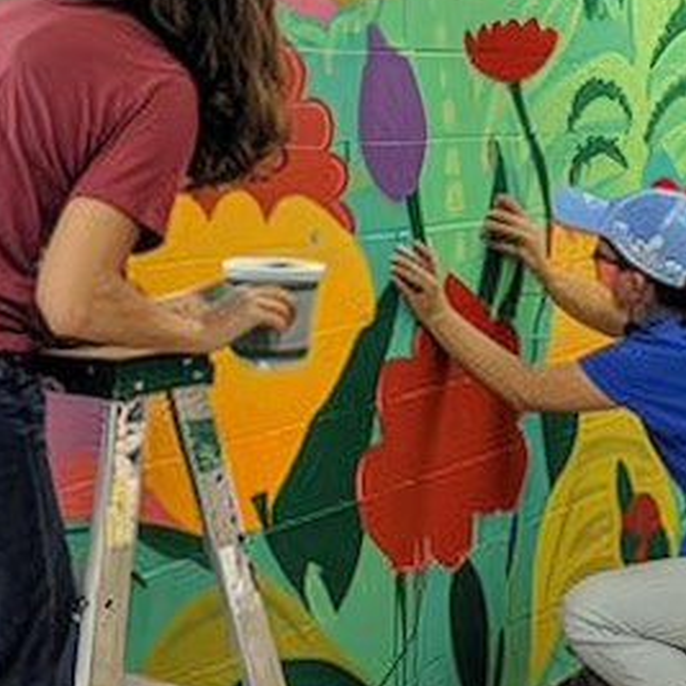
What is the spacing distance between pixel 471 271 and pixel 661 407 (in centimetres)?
49

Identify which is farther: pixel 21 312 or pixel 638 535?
pixel 638 535

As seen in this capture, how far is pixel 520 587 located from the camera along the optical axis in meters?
3.41

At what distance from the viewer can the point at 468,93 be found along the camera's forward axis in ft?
10.2

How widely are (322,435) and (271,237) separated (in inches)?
14.8

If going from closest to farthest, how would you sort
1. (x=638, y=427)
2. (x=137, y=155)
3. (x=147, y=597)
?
(x=137, y=155)
(x=147, y=597)
(x=638, y=427)

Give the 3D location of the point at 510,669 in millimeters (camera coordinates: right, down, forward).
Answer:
(338, 653, 3400)

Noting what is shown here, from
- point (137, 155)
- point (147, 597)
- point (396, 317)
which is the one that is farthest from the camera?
point (396, 317)

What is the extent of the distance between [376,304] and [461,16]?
583mm

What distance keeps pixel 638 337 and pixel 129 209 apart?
136cm

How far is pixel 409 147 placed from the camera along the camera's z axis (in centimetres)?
296

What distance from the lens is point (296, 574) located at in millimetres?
2798

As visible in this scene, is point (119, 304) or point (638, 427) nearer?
point (119, 304)

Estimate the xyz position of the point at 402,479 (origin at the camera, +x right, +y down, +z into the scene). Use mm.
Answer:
(108, 244, 3033)

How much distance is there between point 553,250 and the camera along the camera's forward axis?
3407 millimetres

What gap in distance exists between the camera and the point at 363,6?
282 centimetres

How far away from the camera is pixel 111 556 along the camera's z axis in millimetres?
1833

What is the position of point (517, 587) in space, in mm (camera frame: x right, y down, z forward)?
(355, 491, 3403)

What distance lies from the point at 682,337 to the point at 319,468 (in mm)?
660

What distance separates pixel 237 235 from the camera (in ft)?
8.51

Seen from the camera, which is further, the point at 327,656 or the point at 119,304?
the point at 327,656

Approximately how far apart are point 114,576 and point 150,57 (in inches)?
22.1

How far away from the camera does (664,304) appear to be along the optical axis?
288 centimetres
